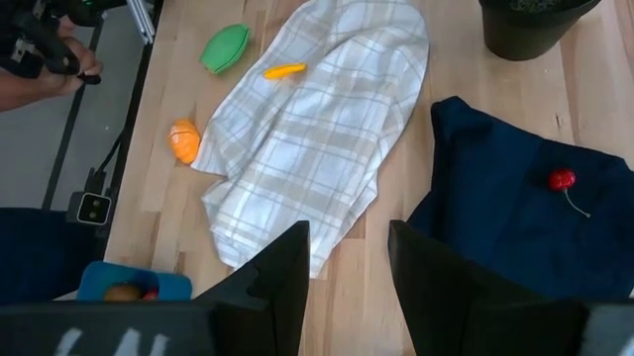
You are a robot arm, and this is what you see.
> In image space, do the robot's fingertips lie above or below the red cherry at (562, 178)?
below
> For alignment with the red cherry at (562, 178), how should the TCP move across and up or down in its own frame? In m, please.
right: 0.227 m, then down: 0.057 m
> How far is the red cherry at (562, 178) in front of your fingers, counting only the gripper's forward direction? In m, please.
0.202 m
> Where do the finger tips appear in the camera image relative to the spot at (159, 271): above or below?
above
